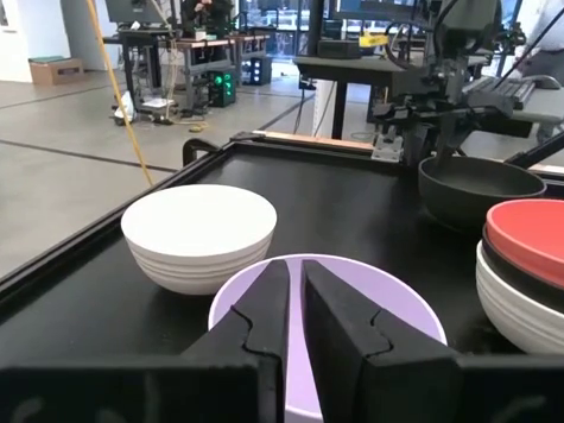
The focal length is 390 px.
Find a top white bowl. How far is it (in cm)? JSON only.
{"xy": [197, 225], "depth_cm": 44.7}
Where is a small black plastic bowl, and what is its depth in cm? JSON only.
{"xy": [498, 181], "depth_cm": 54.2}
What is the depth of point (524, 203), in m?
0.369
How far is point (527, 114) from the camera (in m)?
0.938
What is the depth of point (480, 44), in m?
0.481
